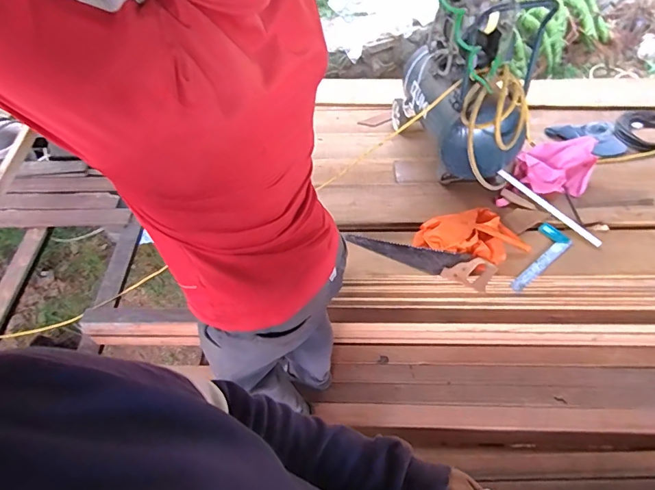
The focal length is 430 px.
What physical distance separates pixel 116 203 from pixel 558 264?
203.9cm

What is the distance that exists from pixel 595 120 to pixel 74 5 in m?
2.13

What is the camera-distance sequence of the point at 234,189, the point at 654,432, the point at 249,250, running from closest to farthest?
1. the point at 234,189
2. the point at 249,250
3. the point at 654,432

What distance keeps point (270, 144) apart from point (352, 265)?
976 millimetres

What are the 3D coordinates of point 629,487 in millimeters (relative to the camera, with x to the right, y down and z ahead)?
(906, 728, 1277)

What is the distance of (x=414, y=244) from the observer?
4.759ft

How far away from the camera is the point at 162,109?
332 mm

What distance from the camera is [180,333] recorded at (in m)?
1.62

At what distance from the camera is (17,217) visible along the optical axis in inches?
86.28

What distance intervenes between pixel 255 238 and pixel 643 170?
67.62 inches

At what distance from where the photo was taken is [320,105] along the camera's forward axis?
2068 millimetres

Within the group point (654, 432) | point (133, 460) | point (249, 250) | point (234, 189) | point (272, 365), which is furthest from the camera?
point (654, 432)

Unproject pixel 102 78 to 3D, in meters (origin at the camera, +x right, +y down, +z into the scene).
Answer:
(-0.151, -0.112, 0.287)

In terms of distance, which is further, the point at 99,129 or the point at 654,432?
the point at 654,432

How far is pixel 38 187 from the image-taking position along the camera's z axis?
7.430 ft

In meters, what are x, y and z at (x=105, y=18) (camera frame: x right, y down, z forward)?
(-0.148, -0.151, 0.283)

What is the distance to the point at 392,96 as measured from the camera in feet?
6.92

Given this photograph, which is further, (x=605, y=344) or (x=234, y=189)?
(x=605, y=344)

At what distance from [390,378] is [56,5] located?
1.45m

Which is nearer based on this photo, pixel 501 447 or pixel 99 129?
pixel 99 129

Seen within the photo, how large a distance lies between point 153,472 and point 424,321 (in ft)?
4.55

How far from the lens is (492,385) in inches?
57.54

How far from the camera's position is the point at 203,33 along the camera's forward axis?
34.0 cm
